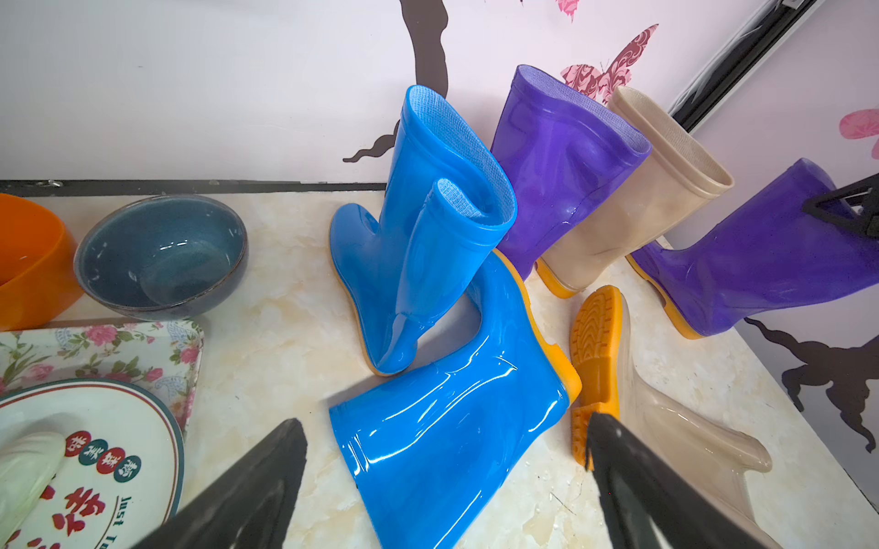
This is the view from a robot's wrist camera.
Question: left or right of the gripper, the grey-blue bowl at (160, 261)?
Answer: Left, I think.

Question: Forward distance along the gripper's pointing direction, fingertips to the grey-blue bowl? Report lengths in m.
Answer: I'd say 0.251m.

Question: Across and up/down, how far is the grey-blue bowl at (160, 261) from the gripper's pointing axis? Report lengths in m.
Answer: The in-plane displacement from the gripper axis to the grey-blue bowl at (160, 261) amounts to 0.323m to the left and 0.069m down.

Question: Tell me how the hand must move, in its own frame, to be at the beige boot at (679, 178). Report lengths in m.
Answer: Approximately 0.246m to the right, 0.017m up and 0.261m forward.

